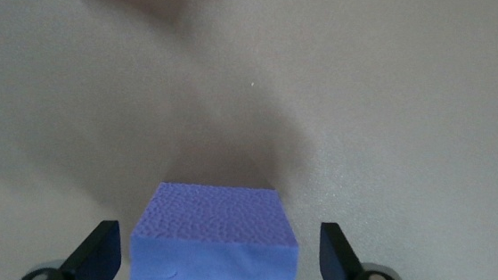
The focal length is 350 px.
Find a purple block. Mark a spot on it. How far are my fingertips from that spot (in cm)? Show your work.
Where the fingertips would meet: pixel (219, 242), depth ≈ 16.4 cm
Purple block: pixel (214, 250), depth ≈ 12.0 cm
Ahead = object depth − fingertip depth = 12.0 − 16.4 = -4.4 cm
Right of the fingertips ≈ 0.1 cm
Down from the fingertips ≈ -1.4 cm
Total distance = √(ahead² + right² + down²) = √((-4.4)² + 0.1² + (-1.4)²) = 4.6 cm
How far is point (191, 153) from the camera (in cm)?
17.6
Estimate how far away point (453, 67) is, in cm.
17.7
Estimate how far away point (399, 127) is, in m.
0.179
